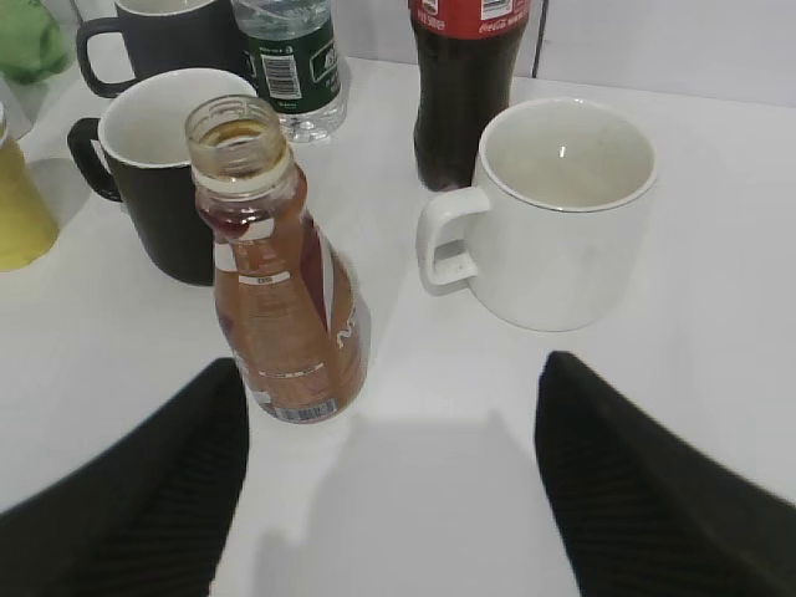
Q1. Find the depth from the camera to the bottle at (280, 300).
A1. 209 mm.

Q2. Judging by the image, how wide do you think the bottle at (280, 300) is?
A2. 41 mm.

